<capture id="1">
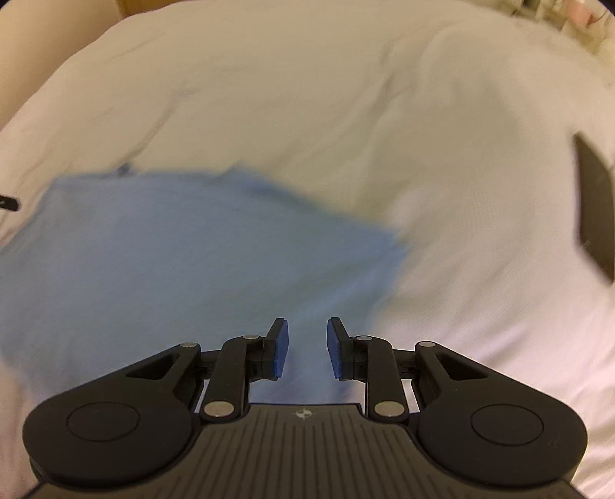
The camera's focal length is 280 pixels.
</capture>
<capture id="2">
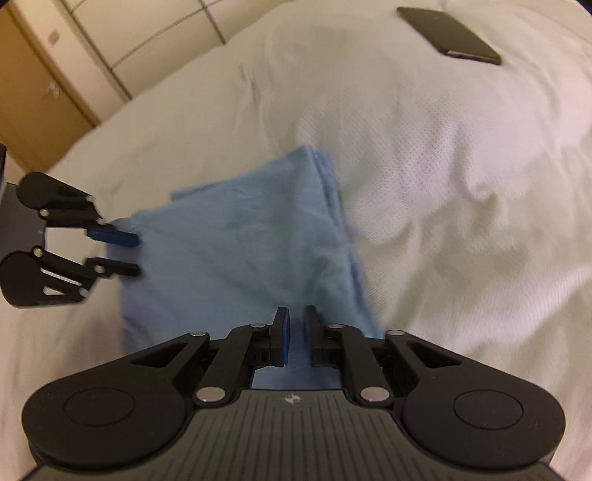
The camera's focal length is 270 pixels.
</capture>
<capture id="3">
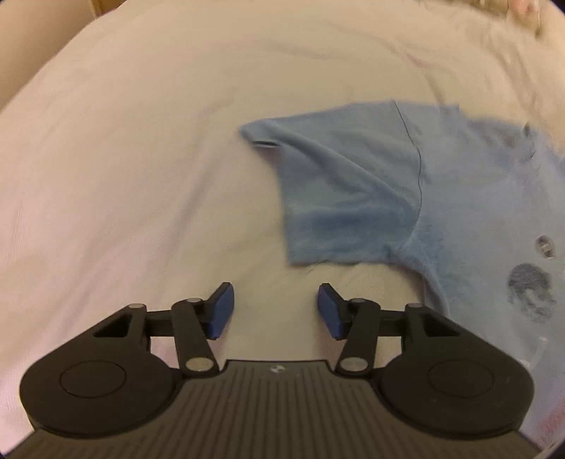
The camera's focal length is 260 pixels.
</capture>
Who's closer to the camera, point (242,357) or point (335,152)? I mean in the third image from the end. point (242,357)
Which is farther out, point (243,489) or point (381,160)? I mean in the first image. point (381,160)
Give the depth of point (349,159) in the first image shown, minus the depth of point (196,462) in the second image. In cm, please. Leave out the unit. 25.2
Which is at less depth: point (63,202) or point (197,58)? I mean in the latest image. point (63,202)
